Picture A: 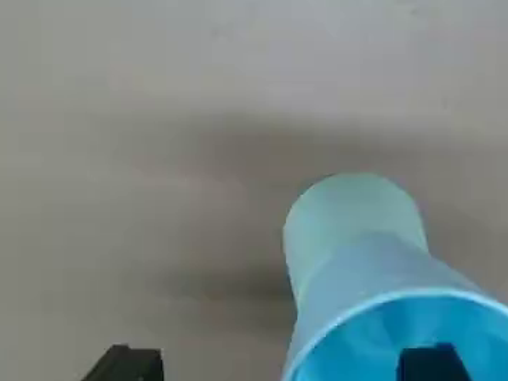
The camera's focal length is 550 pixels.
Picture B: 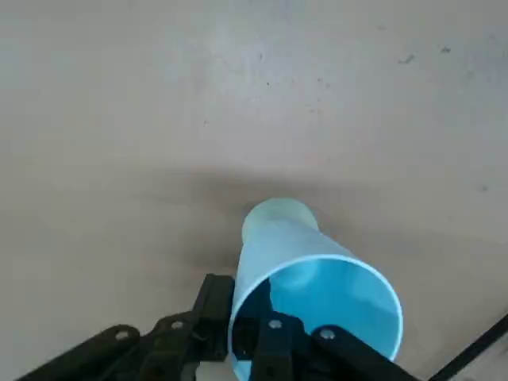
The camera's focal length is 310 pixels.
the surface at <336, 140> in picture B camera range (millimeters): 287
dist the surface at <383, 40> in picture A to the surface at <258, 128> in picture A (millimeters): 77
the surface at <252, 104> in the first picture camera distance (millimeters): 281
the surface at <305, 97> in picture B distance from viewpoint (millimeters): 279
